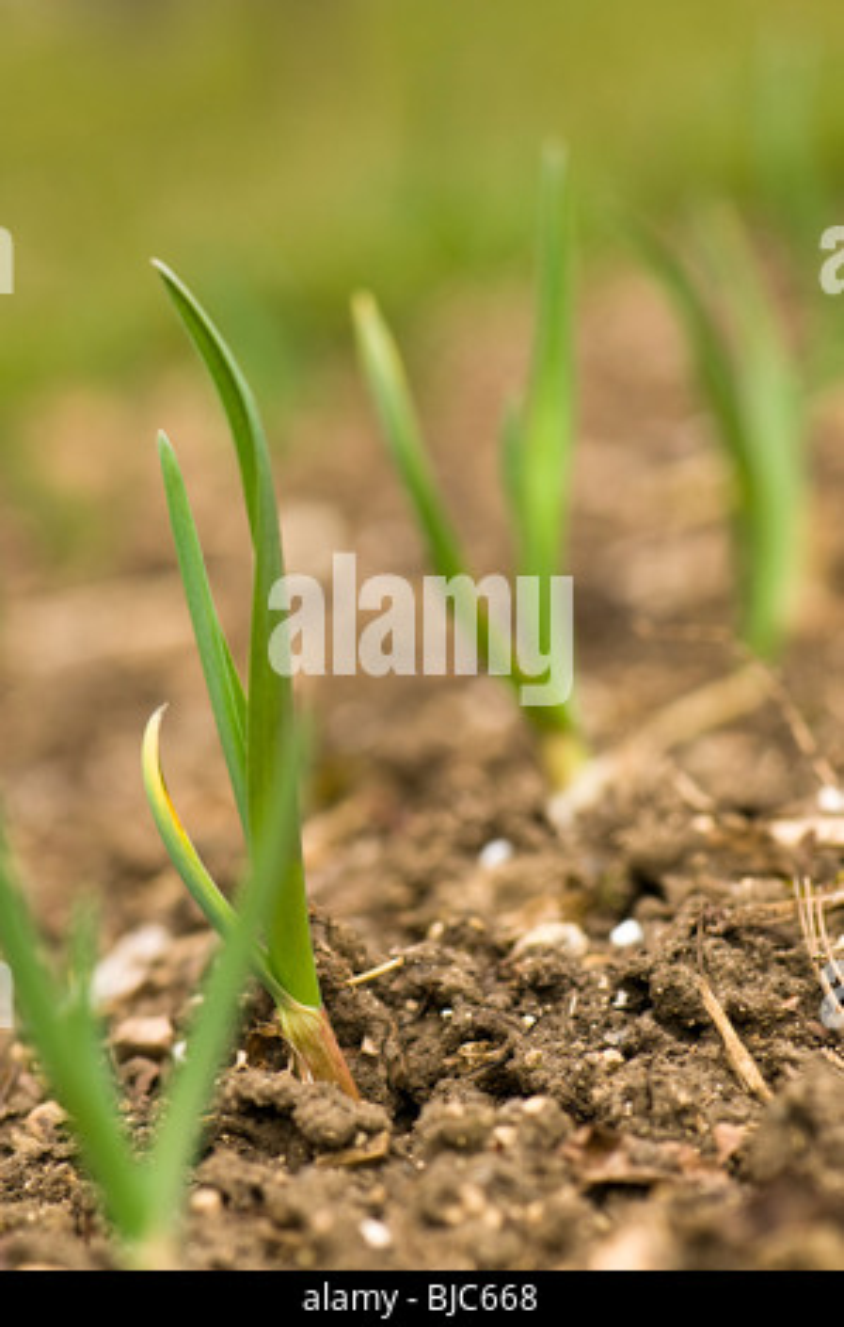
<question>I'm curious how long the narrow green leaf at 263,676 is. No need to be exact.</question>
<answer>Based on the photo, the length of the narrow green leaf at 263,676 is estimated at 121 millimetres.</answer>
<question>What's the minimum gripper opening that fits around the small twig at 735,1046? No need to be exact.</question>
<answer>Measured across, the small twig at 735,1046 comes to 3 millimetres.</answer>
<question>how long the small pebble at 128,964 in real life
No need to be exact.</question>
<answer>The physical length of the small pebble at 128,964 comes to roughly 22 millimetres.</answer>
